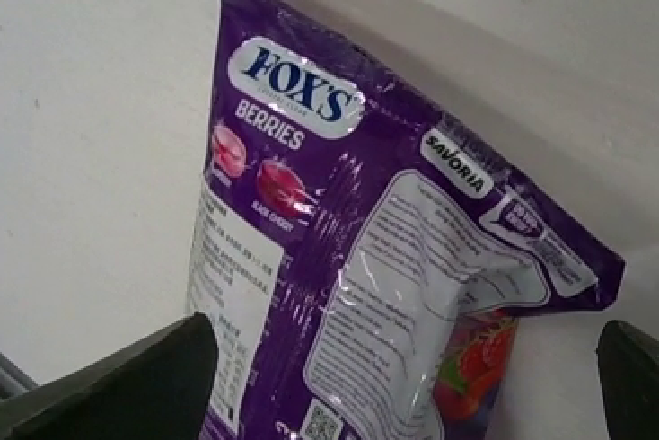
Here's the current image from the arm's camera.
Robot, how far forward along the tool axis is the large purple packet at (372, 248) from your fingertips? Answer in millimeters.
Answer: 24
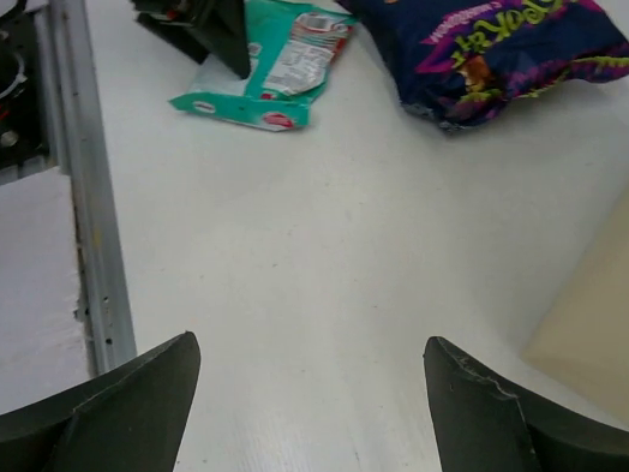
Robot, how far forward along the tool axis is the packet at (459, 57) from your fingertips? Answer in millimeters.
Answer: 316
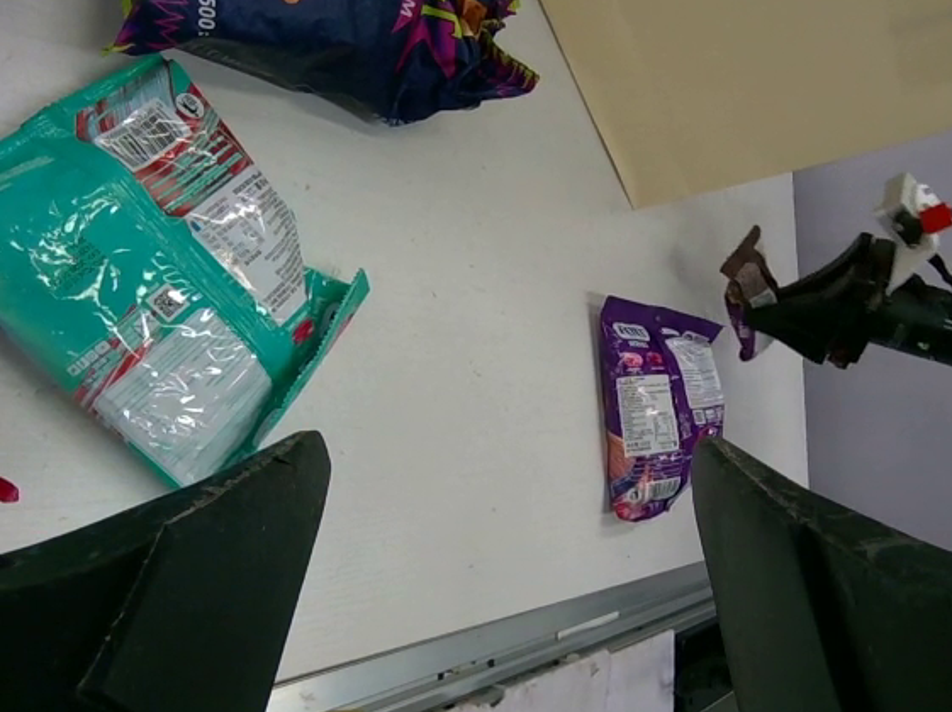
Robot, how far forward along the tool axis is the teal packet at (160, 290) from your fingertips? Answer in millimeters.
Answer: 111
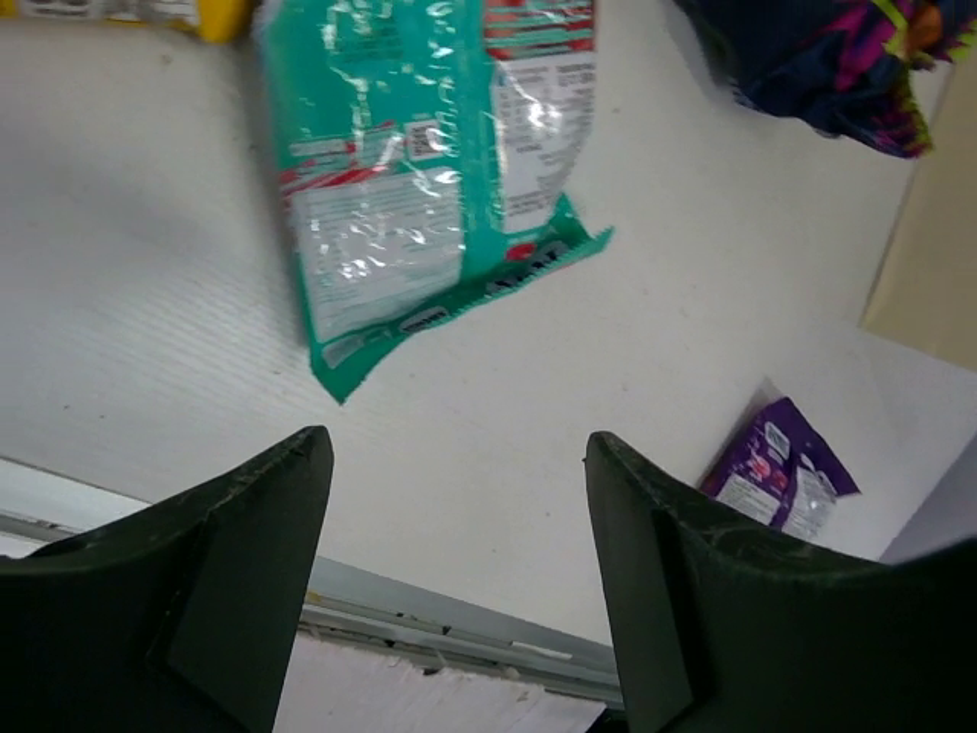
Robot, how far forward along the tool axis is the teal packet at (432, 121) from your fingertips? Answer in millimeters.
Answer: 109
